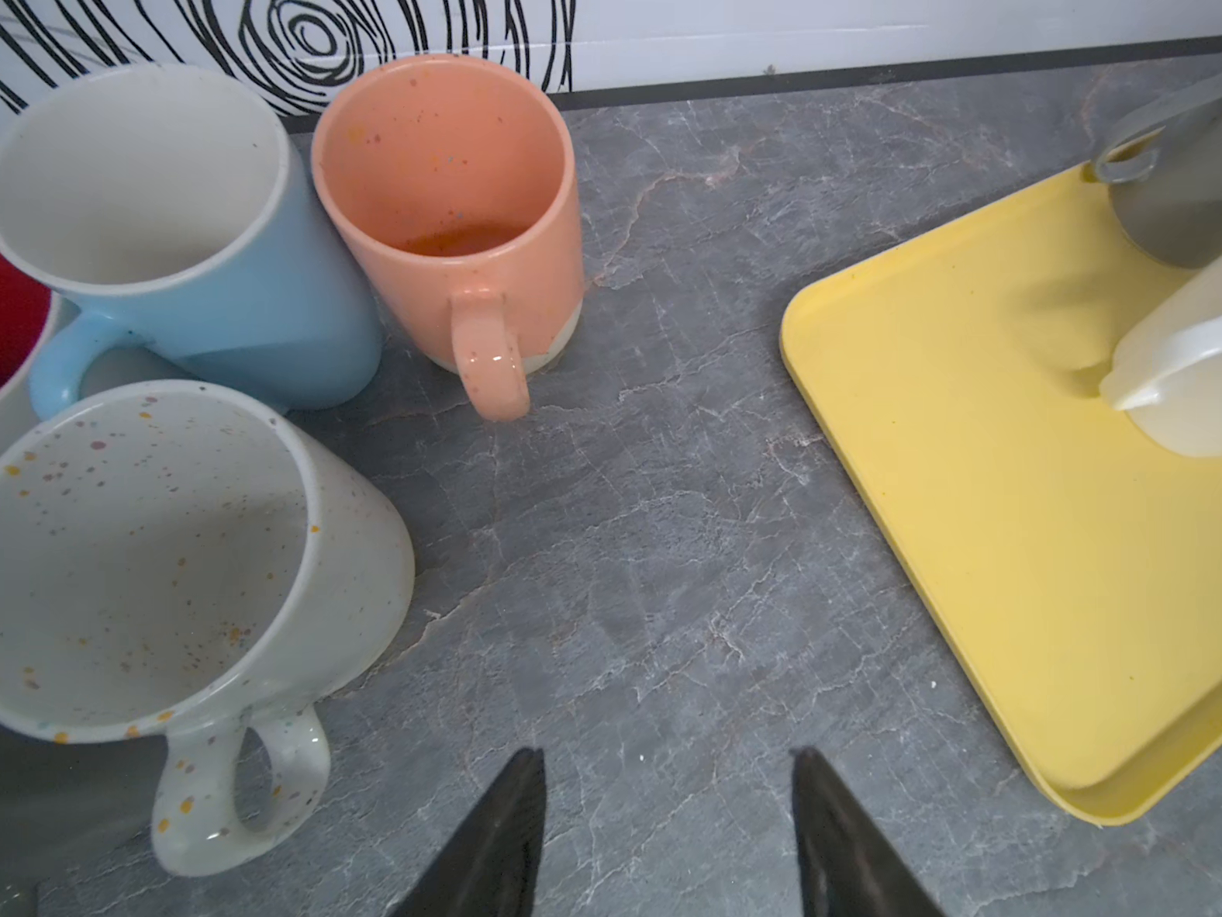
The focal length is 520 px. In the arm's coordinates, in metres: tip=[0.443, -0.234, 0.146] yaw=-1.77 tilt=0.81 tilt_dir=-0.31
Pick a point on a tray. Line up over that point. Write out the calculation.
Tray: at (1018, 524)
Going straight down, the gripper lands at: (630, 716)
Offset right in the image ≈ 0.197 m
Offset up in the image ≈ 0.081 m
Image right, in the arm's axes = (cos(yaw), sin(yaw)) = (cos(-1.77), sin(-1.77)) = (-0.198, -0.980)
Image up, in the arm's axes = (-sin(yaw), cos(yaw)) = (0.980, -0.198)
Move = offset right × image right + offset up × image up = 0.197 × (-0.198, -0.980) + 0.081 × (0.980, -0.198) = (0.040, -0.209) m
Target = tip + move = (0.443, -0.234) + (0.040, -0.209) = (0.483, -0.443) m
Length of the move = √(0.040² + (-0.209)²) = 0.213 m
Already lined up (within 0.02 m)? 0.213 ≥ 0.02, so no
